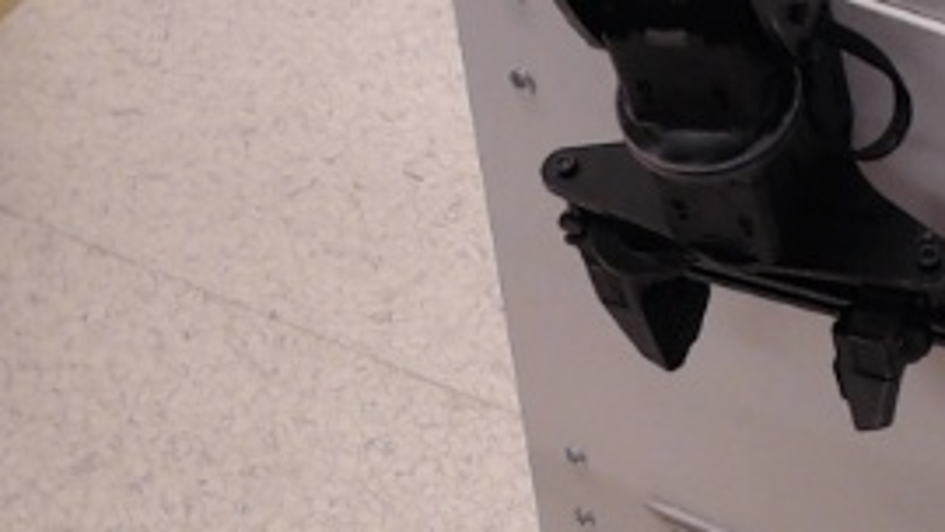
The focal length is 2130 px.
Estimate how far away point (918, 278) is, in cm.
47.5
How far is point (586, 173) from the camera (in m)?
0.506
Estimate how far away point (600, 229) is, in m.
0.514
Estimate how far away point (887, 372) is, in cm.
49.6
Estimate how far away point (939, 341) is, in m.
0.492
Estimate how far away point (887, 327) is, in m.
0.486
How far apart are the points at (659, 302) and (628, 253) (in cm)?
2.3
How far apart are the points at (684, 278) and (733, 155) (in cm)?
10.0
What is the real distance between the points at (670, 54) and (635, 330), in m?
0.126
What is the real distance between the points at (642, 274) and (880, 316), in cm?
6.3
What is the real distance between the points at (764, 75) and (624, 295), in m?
0.099
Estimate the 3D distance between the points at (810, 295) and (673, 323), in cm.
5.4
